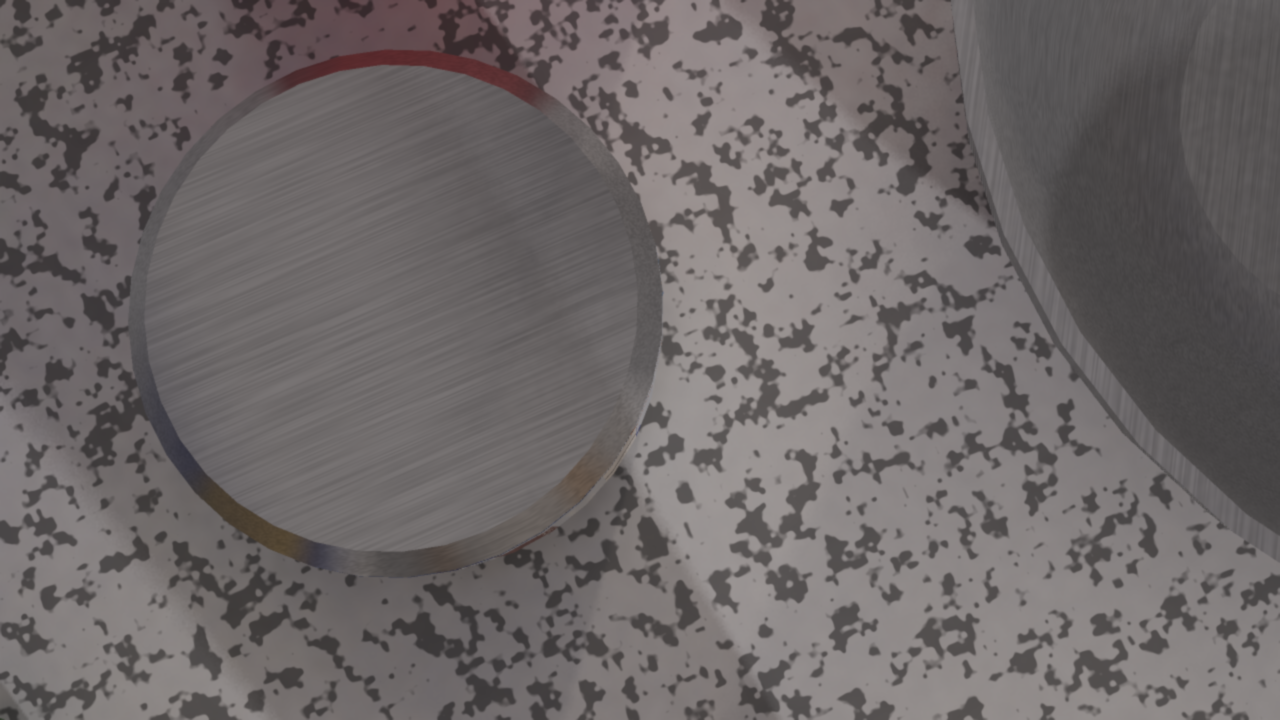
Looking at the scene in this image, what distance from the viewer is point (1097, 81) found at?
241 mm

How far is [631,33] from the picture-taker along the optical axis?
253 millimetres

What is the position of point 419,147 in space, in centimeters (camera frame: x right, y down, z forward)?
(-3.5, -3.4, 21.4)

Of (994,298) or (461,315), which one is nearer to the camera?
(461,315)

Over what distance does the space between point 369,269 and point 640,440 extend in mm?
60

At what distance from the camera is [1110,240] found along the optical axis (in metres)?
0.234

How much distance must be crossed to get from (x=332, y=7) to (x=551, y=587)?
11.5 centimetres

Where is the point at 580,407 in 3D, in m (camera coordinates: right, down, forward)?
(-0.009, 0.007, 0.209)

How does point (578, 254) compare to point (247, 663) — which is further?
point (247, 663)

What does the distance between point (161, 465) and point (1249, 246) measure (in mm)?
200

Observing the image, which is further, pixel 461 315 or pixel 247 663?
pixel 247 663

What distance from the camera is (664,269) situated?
0.811 feet

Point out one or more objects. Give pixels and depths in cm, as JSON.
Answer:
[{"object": "can", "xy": [397, 314], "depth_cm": 21.1}]

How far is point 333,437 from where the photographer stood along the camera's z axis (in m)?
0.208

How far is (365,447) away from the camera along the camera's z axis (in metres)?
0.208

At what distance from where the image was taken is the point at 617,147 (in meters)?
0.250

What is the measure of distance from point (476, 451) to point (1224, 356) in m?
0.130

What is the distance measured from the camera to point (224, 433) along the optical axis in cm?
20.8
